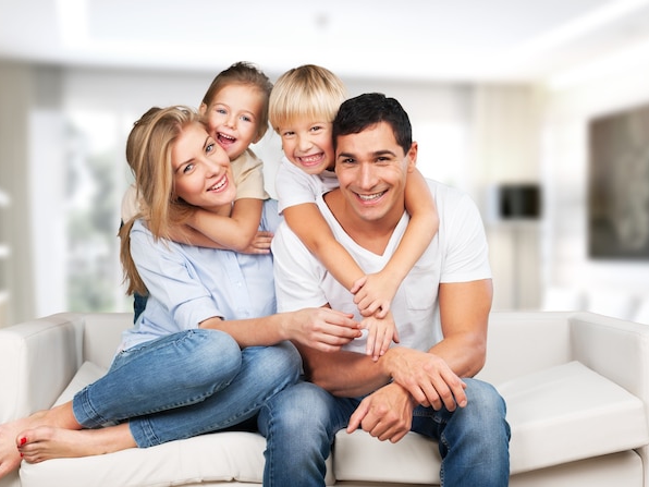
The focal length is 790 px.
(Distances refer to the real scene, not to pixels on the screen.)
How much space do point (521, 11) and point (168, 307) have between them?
4237mm

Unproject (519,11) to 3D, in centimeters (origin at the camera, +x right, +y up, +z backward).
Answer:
(134, 159, -540)

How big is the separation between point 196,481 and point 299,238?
0.61 metres

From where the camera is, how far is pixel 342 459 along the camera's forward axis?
178 centimetres

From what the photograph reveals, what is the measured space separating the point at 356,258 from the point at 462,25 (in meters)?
4.20

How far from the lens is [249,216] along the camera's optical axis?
205 cm

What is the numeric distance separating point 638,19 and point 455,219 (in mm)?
4317

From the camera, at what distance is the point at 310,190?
6.70 ft

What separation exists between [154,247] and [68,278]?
5262 millimetres

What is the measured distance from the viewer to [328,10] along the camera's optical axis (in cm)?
538

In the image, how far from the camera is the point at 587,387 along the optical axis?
6.62 feet

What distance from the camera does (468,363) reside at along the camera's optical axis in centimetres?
181

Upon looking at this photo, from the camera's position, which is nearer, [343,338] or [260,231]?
[343,338]

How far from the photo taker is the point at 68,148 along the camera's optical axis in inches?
273

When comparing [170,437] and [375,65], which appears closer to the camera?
[170,437]

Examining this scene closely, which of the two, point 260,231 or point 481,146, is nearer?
point 260,231

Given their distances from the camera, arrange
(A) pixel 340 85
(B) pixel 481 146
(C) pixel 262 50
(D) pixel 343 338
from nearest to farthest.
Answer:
(D) pixel 343 338 → (A) pixel 340 85 → (C) pixel 262 50 → (B) pixel 481 146

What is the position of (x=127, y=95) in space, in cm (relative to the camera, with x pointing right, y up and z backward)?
(-175, 132, -699)

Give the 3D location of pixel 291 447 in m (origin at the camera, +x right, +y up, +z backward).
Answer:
(-0.07, -0.42, -1.64)

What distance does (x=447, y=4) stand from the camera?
5.23m

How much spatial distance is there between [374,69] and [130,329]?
212 inches

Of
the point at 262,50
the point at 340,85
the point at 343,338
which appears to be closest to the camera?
the point at 343,338

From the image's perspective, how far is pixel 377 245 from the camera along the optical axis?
1.96 m
